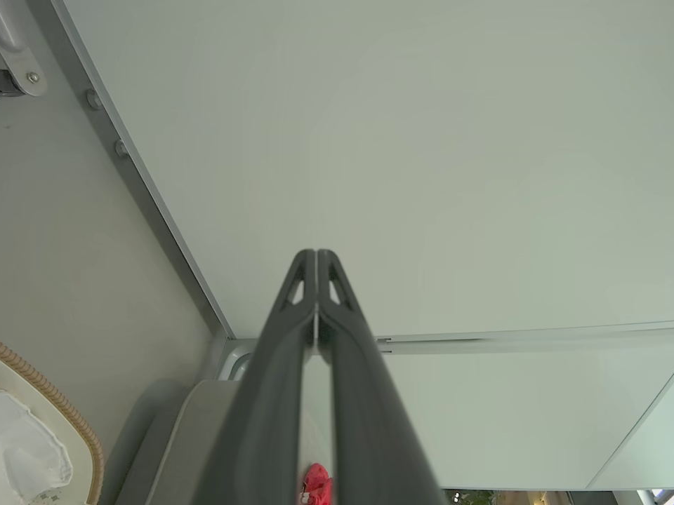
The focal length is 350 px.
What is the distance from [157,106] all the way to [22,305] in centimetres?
36.2

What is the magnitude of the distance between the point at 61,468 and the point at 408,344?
2.405 feet

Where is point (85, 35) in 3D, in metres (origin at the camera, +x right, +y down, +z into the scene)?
(-0.379, -0.330, 0.463)

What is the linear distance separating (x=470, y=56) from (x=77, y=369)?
0.760 m

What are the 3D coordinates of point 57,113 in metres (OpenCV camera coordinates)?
(-0.458, -0.230, 0.506)

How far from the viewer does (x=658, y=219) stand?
61.8cm

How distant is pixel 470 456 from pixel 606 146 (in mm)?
1154

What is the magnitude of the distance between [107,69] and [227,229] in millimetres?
340

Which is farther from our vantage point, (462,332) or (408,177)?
(462,332)

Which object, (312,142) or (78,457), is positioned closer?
(78,457)

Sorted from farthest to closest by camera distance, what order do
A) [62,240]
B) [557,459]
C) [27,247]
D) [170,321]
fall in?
[557,459], [170,321], [62,240], [27,247]

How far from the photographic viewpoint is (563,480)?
1366 mm

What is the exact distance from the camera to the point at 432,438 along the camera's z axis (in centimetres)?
120.0

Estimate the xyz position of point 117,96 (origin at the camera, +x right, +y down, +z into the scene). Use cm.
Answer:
(-36.0, -25.8, 52.0)

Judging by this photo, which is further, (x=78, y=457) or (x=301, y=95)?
(x=301, y=95)

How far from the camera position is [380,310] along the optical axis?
0.816m

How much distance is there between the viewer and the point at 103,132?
605mm

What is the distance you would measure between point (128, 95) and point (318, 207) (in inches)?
14.67

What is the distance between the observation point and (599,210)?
24.20 inches

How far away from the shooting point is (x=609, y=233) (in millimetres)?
643

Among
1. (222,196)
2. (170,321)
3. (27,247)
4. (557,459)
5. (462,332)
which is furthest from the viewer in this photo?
(557,459)

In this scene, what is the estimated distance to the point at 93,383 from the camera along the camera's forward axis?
54.4cm

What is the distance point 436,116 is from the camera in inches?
20.77
